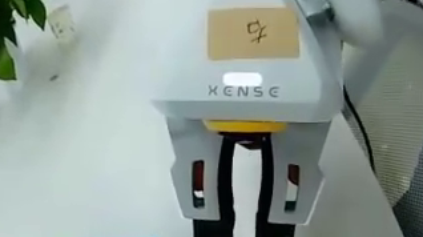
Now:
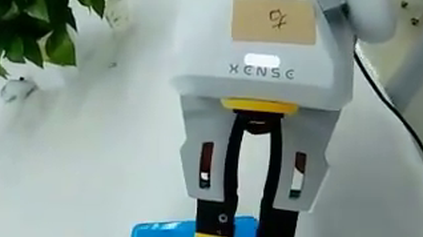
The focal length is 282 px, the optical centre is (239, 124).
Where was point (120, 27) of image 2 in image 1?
[64, 38]
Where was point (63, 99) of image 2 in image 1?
[8, 113]
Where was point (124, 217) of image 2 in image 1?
[52, 236]
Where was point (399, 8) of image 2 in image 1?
hidden
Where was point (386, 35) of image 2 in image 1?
moved
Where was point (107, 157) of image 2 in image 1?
[40, 174]
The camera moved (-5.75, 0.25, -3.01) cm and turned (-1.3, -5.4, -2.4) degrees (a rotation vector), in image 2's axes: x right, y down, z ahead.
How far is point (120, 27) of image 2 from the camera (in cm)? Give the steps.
Same point in image 1: (64, 38)
Lens distortion: too large to triangulate
Depth: about 63.5 cm
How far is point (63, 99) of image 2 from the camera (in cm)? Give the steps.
Same point in image 1: (8, 113)
Lens distortion: too large to triangulate
Depth: about 49.1 cm
